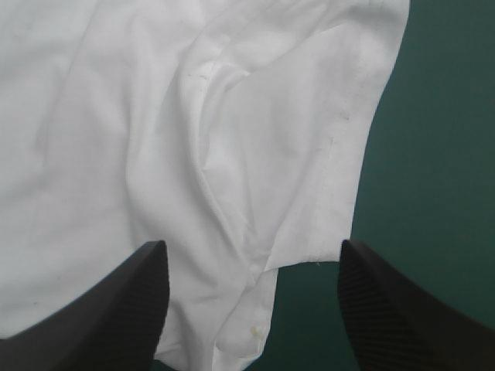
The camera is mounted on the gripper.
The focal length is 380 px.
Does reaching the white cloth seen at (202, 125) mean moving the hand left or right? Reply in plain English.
I'm going with left.
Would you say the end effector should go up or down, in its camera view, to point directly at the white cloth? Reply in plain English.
In the picture, up.
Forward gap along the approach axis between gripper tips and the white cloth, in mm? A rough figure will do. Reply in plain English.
I'd say 106 millimetres.
